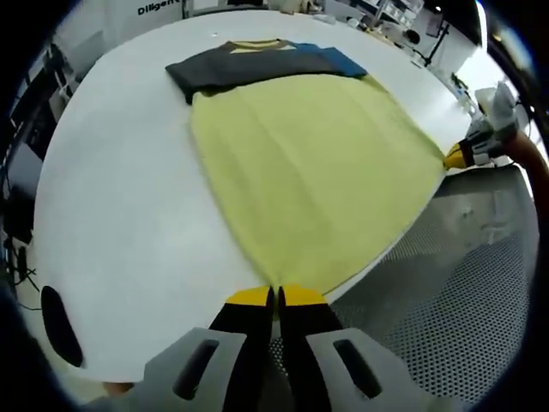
Camera-to-spot at (129, 157) range? Tell me briefly. -> About 0.144 metres.
Give the depth of the spot at (364, 75) relative to the camera. Tell me briefly. -> Maybe 0.273 metres.
Estimate the distance from the camera to the spot at (322, 132). Tell me briefly. -> The camera is 0.184 metres from the spot at (322, 132).
Measure how far the spot at (336, 124) and the spot at (346, 124) are from each other. Tell me briefly. -> Straight line: 0.015 metres.
Depth comparison between the spot at (336, 124) and the spot at (208, 218): which is farther? Tell me briefly. -> the spot at (336, 124)
Please determine how far apart the spot at (330, 63) and the spot at (322, 132) are. Tell me briefly. -> Around 0.234 metres, point to point.
depth of the spot at (330, 63)
Tell me briefly. -> It's 0.273 metres away.
